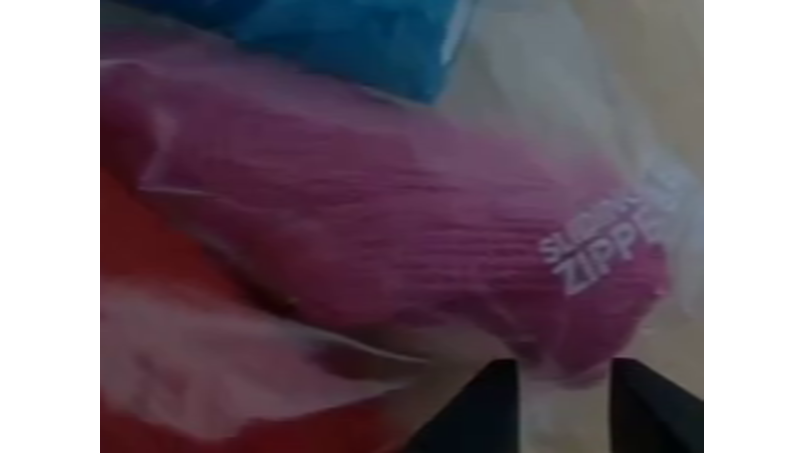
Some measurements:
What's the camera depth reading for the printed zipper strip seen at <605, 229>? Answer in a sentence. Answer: It's roughly 107mm from the lens.
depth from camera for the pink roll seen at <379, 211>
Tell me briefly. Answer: Maybe 113mm.
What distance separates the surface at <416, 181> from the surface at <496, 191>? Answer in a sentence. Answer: I get 14mm.
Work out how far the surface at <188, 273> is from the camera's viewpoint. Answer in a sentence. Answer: It's about 122mm away.
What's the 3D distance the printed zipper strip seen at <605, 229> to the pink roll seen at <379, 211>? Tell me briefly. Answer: About 39mm.
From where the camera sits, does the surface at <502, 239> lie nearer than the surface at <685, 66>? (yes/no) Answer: Yes
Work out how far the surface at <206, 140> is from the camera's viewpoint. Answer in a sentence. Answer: It's roughly 121mm from the lens.
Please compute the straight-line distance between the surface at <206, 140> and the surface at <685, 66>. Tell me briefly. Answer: 112mm or so.
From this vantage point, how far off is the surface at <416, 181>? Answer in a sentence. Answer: Its depth is about 113mm.
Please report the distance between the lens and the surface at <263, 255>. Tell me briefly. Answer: Estimated at 119mm.
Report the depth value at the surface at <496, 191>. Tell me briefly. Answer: Looks like 111mm.
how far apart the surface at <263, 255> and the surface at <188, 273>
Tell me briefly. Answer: About 15mm, straight-line.
